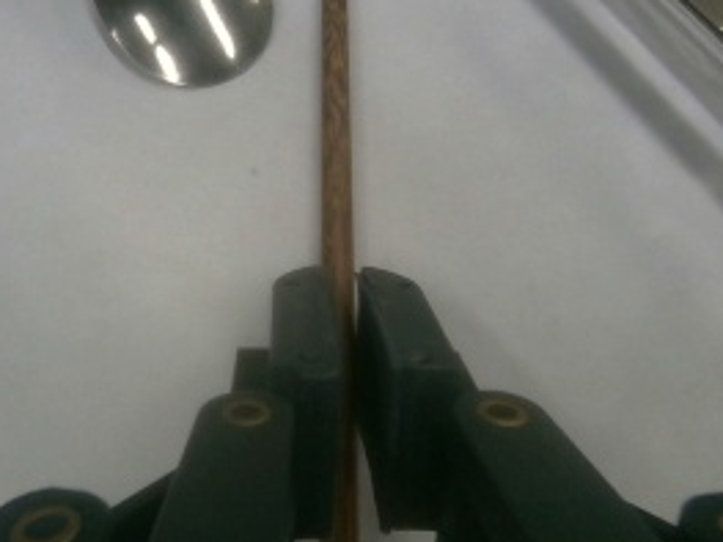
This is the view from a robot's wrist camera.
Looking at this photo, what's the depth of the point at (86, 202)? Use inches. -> about 4.5 inches
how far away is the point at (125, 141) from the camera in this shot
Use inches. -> about 4.7 inches
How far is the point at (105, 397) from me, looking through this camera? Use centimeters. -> about 10.5 centimeters
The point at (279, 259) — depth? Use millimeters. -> about 116 millimeters
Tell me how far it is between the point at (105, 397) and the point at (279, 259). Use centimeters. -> about 4.1 centimeters
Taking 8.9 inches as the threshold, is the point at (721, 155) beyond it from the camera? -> no
